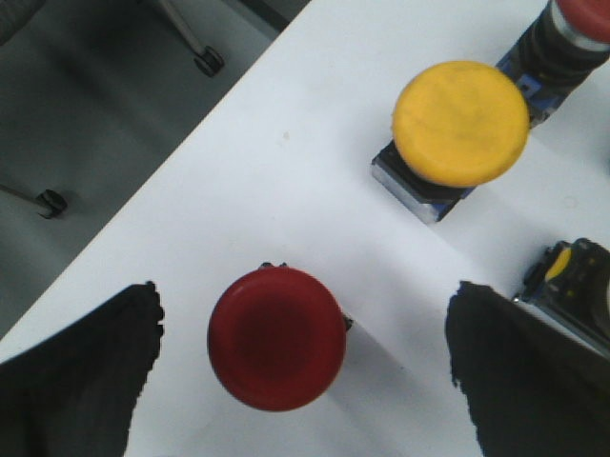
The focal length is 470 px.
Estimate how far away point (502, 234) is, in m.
0.209
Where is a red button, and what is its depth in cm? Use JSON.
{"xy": [276, 332], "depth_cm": 12.0}
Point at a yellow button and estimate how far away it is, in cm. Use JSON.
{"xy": [460, 126], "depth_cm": 13.8}
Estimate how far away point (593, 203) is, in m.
0.212
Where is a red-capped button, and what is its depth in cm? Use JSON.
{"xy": [587, 16], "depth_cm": 14.1}
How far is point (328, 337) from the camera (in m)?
0.121
